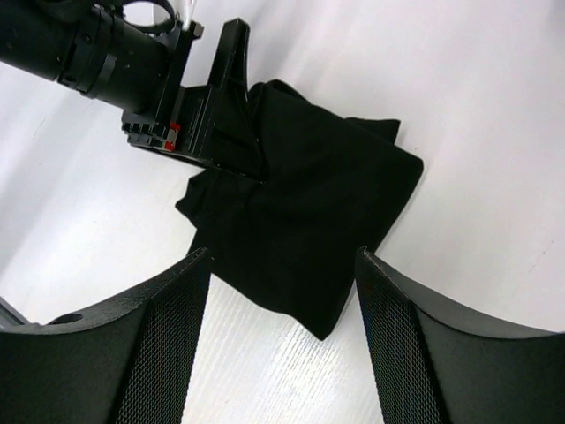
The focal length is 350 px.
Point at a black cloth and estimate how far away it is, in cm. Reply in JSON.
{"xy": [283, 238], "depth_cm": 31.4}
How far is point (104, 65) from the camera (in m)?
0.222
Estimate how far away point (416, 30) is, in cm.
34.9
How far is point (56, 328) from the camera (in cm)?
6.5
